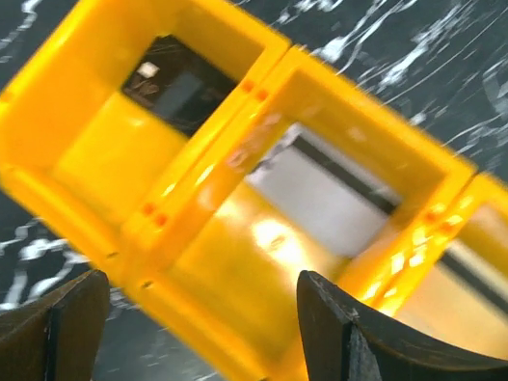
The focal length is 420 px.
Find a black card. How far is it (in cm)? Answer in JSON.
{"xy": [176, 85], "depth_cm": 31.3}
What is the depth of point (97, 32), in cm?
26.2
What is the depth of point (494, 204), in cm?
21.1
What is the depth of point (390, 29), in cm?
30.6
